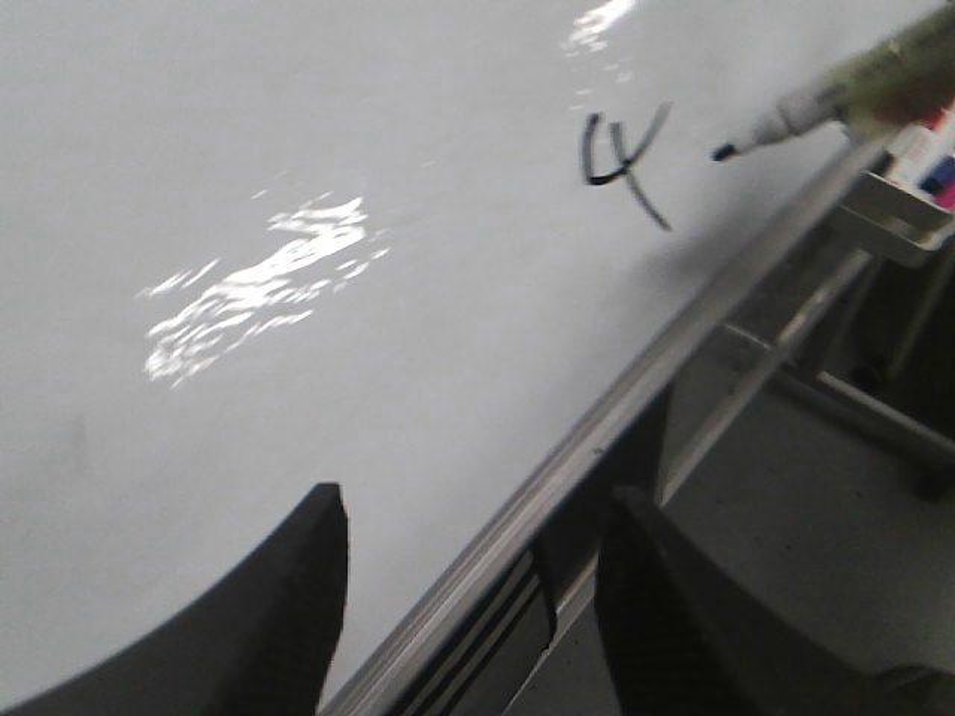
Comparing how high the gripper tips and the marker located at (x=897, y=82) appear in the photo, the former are lower.
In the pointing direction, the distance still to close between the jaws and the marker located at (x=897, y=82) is 13.7 cm.
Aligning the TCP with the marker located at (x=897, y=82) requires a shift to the right.
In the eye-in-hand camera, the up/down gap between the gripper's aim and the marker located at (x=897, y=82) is 6.3 cm up.
